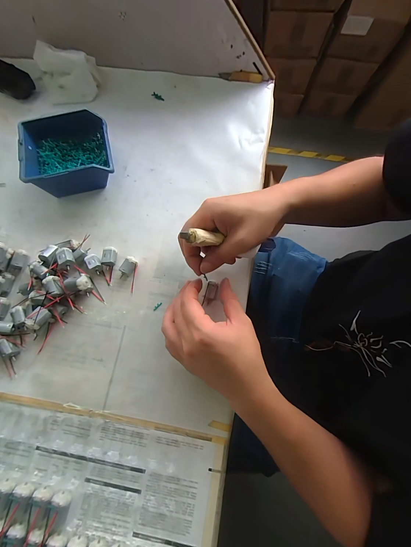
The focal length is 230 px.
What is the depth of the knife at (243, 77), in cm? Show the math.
Opposite edges: (218, 74), (263, 78)
Physical size parallel to the image plane: about 8.4 cm
Size in the image = sqrt((263 - 218)^2 + (78 - 74)^2) = 45 px
Distance from the camera = focal length * physical size / size in the image = 230 * 8.4 / 45 = 42.9 cm
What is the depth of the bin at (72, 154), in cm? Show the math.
Opposite edges: (18, 154), (111, 154)
Physical size parallel to the image plane: about 14.7 cm
Size in the image = 111 - 18 = 93 px
Distance from the camera = focal length * physical size / size in the image = 230 * 14.7 / 93 = 36.4 cm
